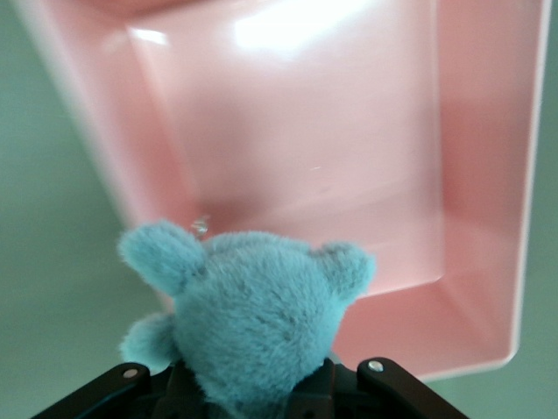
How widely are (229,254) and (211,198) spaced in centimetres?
19.0

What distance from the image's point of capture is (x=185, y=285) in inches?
4.39

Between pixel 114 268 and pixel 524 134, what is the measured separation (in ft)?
1.136

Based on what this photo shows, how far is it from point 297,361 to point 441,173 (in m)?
0.253

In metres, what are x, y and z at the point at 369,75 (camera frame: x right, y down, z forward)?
(0.070, -0.104, 0.263)

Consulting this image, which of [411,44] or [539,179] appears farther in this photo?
[539,179]

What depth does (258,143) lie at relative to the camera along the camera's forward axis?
11.16 inches

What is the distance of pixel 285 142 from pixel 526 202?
0.175 m

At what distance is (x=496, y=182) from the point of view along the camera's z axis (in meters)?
0.230

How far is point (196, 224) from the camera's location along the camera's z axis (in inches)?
11.82

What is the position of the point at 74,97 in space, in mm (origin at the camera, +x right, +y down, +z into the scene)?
(-159, -86, 261)

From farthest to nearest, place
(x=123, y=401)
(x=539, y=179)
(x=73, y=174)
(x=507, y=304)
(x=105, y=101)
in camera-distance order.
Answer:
(x=539, y=179) > (x=73, y=174) > (x=507, y=304) > (x=105, y=101) > (x=123, y=401)

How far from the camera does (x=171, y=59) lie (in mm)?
254

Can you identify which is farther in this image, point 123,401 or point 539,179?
point 539,179

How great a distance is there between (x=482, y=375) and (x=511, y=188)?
320 millimetres

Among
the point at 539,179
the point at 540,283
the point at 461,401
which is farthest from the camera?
the point at 461,401

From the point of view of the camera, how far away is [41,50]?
24.6cm

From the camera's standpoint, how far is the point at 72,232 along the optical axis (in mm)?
310

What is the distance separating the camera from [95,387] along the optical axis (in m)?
0.103

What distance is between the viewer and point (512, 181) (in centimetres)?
21.4

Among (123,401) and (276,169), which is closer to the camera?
(123,401)

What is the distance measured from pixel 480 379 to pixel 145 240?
18.90 inches

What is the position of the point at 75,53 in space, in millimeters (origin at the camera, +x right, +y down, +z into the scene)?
(-108, -82, 179)
